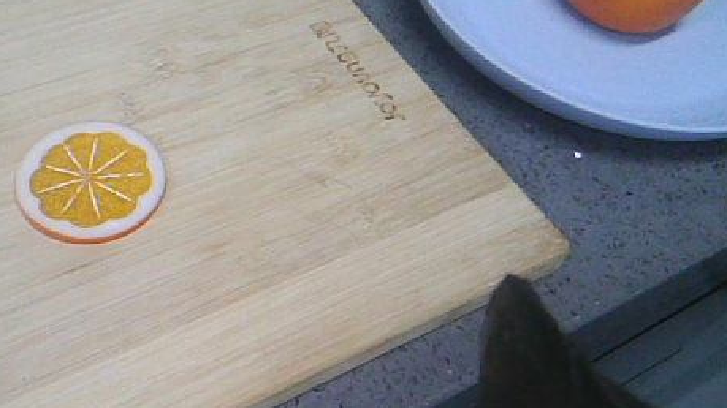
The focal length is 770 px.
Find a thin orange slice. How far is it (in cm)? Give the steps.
Location: (92, 177)
Edges: (16, 181), (165, 181)
Size in the image = 165 - 16 = 149 px
True size ≈ 5.7 cm
Distance from the camera = focal length × true size / size in the image = 770 × 5.7 / 149 = 29.5 cm
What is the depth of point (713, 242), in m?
0.327
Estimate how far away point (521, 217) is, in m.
0.312
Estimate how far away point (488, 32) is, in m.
0.396
